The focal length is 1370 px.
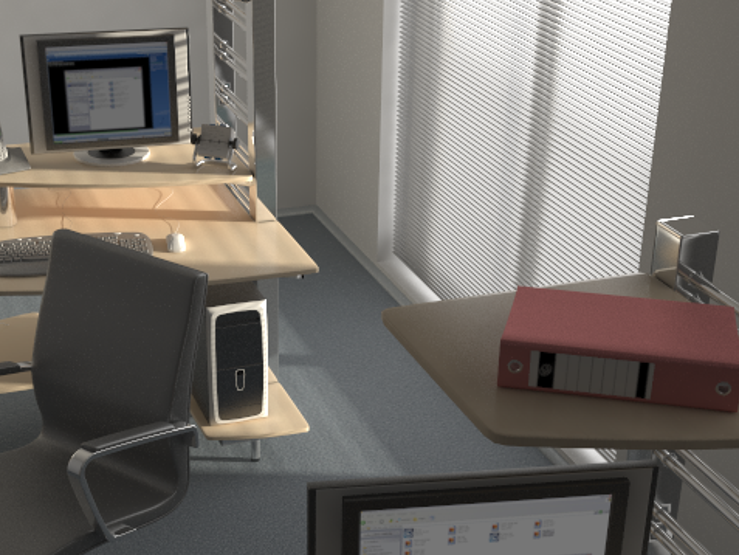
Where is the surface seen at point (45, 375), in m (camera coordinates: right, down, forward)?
(-0.83, 0.25, 3.53)

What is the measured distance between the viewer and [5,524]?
3.17 metres

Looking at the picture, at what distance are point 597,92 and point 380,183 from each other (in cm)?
178

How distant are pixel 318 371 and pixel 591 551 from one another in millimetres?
3118

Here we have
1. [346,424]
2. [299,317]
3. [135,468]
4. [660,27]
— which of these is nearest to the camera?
[135,468]

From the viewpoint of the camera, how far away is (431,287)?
18.3ft

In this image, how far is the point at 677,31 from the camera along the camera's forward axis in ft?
11.9

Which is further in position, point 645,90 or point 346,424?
point 346,424

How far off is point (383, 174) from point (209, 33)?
130cm

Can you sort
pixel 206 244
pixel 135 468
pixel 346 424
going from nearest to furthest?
pixel 135 468 < pixel 206 244 < pixel 346 424

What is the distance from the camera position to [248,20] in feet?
14.0

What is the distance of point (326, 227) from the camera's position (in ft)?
21.1

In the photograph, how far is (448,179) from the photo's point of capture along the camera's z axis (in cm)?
528

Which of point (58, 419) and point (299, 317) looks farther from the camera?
point (299, 317)

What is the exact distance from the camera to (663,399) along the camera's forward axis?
5.99ft

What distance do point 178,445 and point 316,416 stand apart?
146 cm

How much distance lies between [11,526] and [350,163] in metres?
3.22

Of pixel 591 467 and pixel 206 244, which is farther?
pixel 206 244

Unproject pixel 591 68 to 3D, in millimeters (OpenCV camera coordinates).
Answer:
(669, -626, 4213)

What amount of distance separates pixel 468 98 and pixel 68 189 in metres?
1.47

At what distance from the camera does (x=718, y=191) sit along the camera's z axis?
11.6ft

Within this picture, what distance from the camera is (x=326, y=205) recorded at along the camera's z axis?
21.3 ft

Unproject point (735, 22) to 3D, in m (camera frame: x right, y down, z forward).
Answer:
(0.89, -0.61, 3.39)
